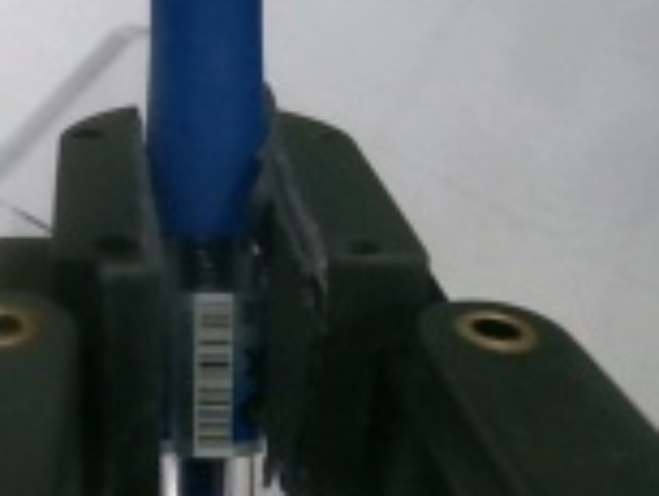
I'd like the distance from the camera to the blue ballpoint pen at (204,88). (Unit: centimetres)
The camera is 9.9 cm from the blue ballpoint pen at (204,88).

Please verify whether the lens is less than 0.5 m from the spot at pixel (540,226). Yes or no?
Yes.

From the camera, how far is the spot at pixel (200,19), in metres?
Estimated at 0.098 m.

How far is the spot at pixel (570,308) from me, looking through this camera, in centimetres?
The spot at pixel (570,308) sits about 32.2 cm away.

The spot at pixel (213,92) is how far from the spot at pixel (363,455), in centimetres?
Just about 4.0 cm.

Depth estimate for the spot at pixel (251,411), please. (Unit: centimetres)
Estimated at 9.7 cm.

